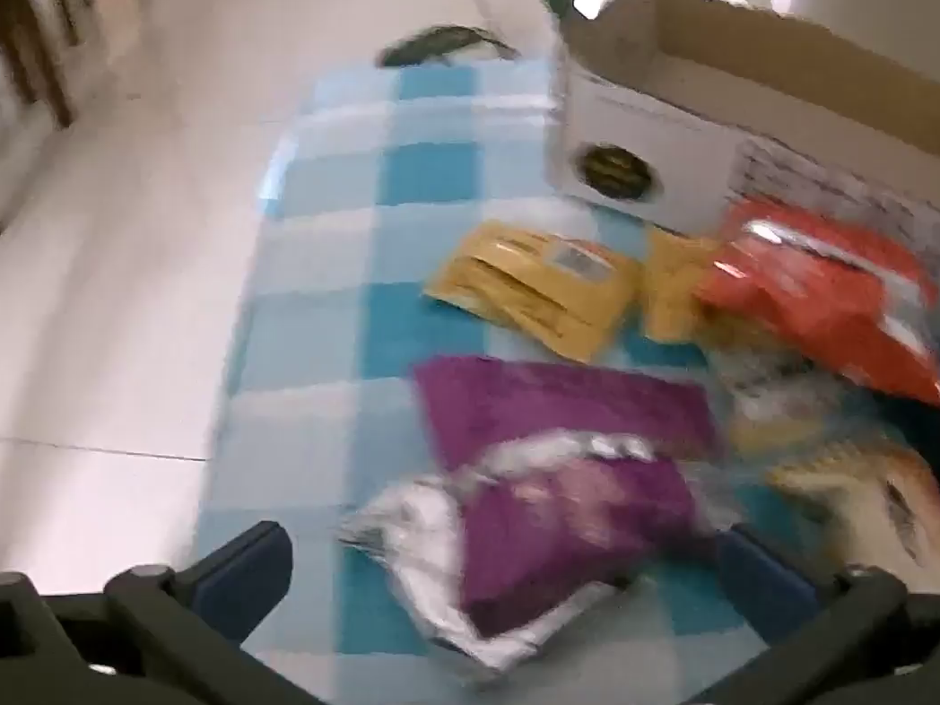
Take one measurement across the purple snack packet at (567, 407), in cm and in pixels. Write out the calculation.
True size: about 10.9 cm
Edges: (425, 414), (706, 401)
Size in pixels = sqrt((706 - 425)^2 + (414 - 401)^2) = 281 px
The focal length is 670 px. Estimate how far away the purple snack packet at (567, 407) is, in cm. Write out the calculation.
Depth = focal length * true size / size in pixels = 670 * 10.9 / 281 = 26.0 cm
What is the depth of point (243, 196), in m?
0.90
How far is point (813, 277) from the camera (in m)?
0.21
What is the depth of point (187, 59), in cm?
131.9
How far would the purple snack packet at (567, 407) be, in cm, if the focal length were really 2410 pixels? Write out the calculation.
Depth = focal length * true size / size in pixels = 2410 * 10.9 / 281 = 93.5 cm
